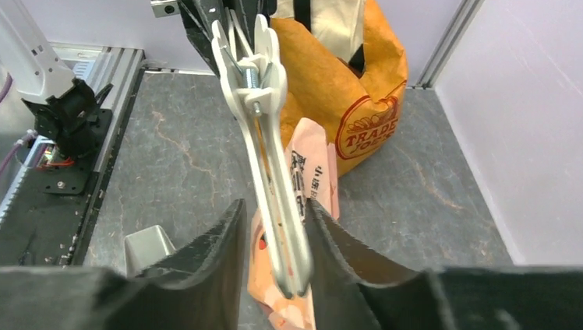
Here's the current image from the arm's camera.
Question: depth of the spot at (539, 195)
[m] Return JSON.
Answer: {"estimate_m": 0.577}

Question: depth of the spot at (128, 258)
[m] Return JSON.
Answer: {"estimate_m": 0.472}

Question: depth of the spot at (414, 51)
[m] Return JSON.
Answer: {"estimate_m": 0.843}

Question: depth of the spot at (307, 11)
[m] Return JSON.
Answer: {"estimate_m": 0.621}

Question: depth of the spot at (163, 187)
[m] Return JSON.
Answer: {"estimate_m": 0.580}

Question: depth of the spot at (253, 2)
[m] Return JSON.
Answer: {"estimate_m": 0.164}

